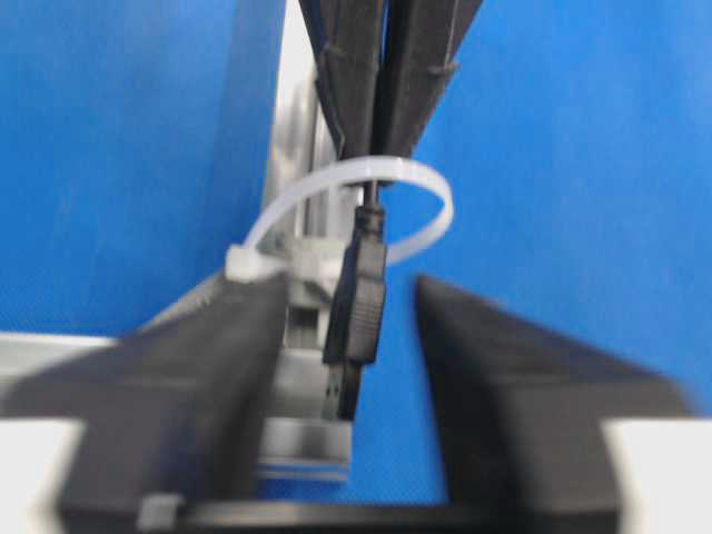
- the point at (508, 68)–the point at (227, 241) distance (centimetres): 12.3
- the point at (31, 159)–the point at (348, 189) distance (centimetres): 11.1
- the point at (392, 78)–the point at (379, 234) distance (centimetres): 3.6
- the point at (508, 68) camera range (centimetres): 26.1
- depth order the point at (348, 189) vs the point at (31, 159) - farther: point at (31, 159)
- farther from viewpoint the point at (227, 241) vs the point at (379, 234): point at (227, 241)
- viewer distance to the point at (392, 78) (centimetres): 15.8
